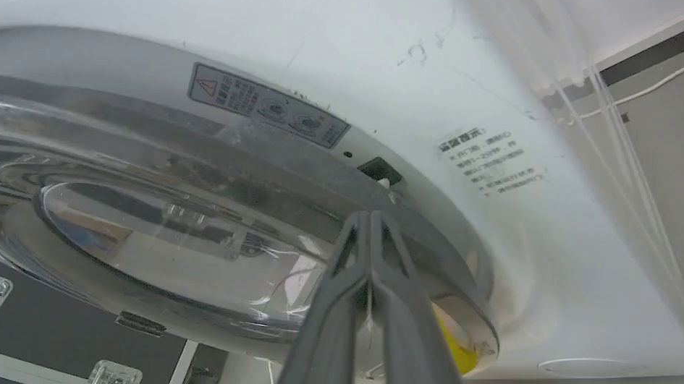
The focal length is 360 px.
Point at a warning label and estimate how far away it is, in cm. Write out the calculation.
Position in the image: (483, 152)
Edge pixels: (468, 178), (516, 142)
Size in pixels = √((516 − 468)² + (178 − 142)²) = 60 px
True size ≈ 2.7 cm
Distance = focal length × true size / size in pixels = 360 × 2.7 / 60 = 16.2 cm
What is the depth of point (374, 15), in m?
0.116
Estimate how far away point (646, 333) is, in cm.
28.7
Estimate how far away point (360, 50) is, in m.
0.127
